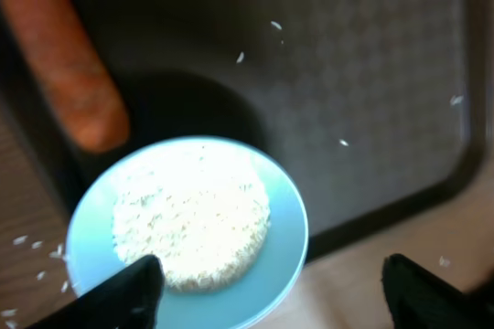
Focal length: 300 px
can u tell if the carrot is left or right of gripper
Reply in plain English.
I'd say left.
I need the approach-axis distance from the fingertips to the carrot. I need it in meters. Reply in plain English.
0.068 m along the approach axis.
